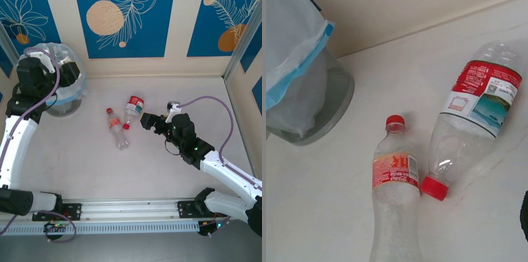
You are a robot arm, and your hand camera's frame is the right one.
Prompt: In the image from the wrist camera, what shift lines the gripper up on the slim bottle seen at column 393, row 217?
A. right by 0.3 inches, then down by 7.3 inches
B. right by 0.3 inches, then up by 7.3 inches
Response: A

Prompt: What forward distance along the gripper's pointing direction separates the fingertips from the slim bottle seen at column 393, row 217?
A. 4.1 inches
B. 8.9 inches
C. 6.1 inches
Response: C

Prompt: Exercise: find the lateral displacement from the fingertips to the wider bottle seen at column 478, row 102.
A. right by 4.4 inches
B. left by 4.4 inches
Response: A

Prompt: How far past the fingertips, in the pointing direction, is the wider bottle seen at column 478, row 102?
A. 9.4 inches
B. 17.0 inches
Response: A

